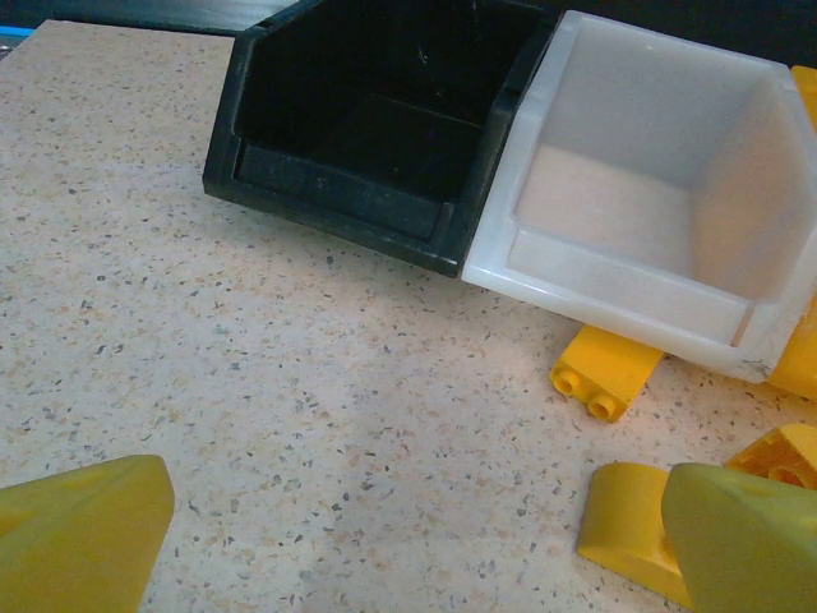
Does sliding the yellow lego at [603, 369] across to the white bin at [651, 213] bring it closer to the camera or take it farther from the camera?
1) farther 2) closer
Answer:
1)
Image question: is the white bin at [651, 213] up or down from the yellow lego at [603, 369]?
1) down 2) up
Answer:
2)
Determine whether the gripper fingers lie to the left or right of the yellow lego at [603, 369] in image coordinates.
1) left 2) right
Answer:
1)
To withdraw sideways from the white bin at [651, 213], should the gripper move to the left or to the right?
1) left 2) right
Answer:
1)
